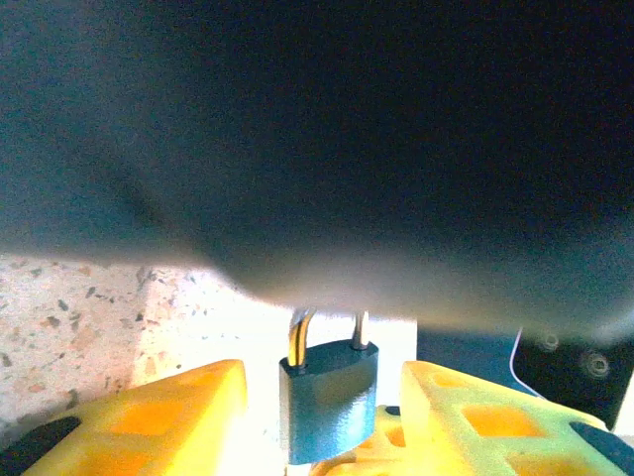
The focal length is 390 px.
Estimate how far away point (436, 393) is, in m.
0.072
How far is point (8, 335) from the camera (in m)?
0.062
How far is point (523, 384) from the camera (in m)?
0.146
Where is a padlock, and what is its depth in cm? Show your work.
Location: (327, 402)
Opposite edges: (279, 388), (376, 388)
Apparent size = 376 - 279 = 97 px
Actual size ≈ 2.3 cm
Distance from the camera = focal length * actual size / apparent size = 390 * 2.3 / 97 = 9.2 cm
